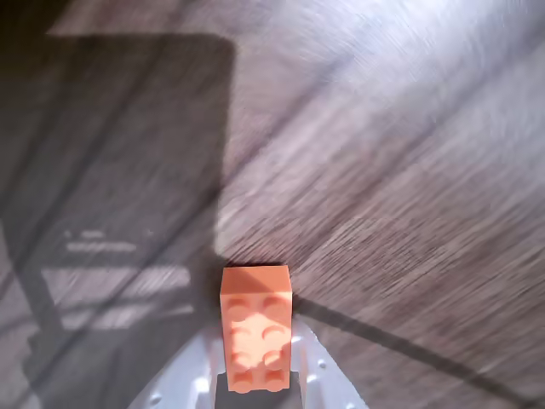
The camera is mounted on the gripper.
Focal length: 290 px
**what's the real distance pixel <255, 228> to the lego block at <255, 328>
Answer in cm. Use a full sentence.**
The distance from pixel <255, 228> to the lego block at <255, 328> is 2.9 cm.

**What's the distance from my viewpoint to pixel <154, 278> (cm)? Use a full sentence.**
Pixel <154, 278> is at a depth of 10.1 cm.

**how far away is pixel <372, 161> from the camera in this shot
Answer in cm. Use a full sentence.**
The camera is separated from pixel <372, 161> by 8.2 cm.

**Find the depth of pixel <255, 228>. Answer in cm. Use a full sentence.**
Pixel <255, 228> has a depth from the camera of 9.2 cm.

**Estimate how far from the lens the lego block at <255, 328> is. Answer in cm. Use a full sentence.**
Measured from the camera, the lego block at <255, 328> is 8.5 cm away.

